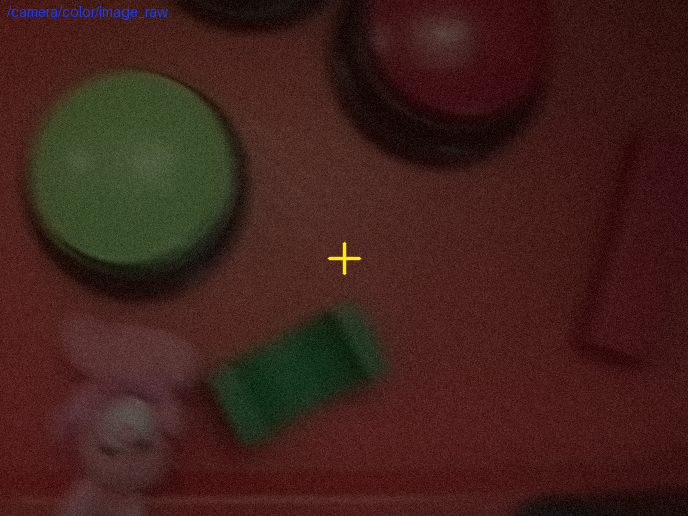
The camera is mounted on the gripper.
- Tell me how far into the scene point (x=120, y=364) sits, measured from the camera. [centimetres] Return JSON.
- {"answer_cm": 24.8}
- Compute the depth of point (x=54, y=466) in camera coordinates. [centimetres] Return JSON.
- {"answer_cm": 26.1}
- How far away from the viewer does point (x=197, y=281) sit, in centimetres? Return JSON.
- {"answer_cm": 28.2}
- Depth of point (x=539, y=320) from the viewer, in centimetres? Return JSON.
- {"answer_cm": 30.2}
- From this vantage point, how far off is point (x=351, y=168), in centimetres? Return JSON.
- {"answer_cm": 29.9}
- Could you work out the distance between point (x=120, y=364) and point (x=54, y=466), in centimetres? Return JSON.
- {"answer_cm": 5.5}
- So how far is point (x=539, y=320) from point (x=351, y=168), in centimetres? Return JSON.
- {"answer_cm": 9.6}
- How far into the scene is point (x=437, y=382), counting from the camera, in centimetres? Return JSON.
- {"answer_cm": 29.1}
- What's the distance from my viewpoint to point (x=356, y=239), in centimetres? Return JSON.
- {"answer_cm": 29.5}
